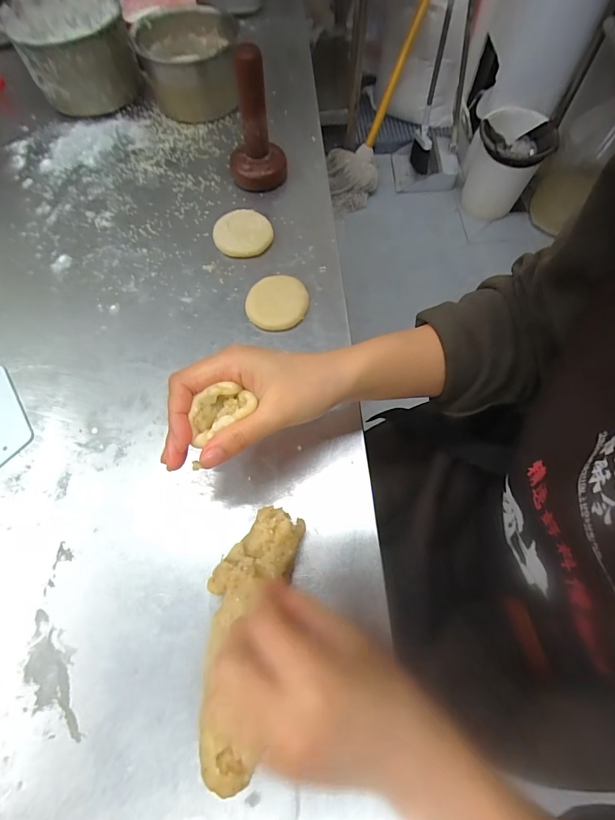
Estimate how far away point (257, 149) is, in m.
0.414
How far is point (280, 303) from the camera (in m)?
0.398
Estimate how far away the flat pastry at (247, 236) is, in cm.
44.8
